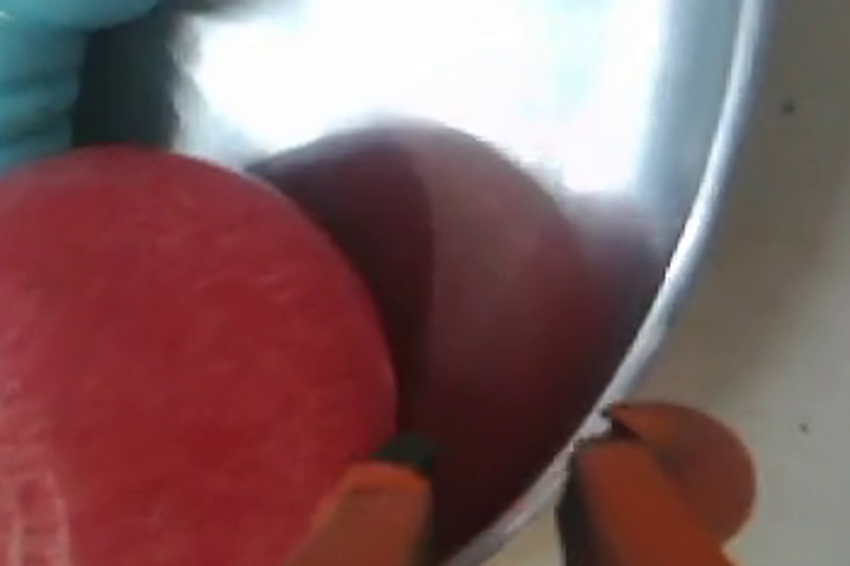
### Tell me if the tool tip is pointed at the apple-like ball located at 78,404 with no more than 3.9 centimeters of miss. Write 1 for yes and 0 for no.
0

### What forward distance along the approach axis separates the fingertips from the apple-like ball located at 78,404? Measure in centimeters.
about 2.7 centimeters

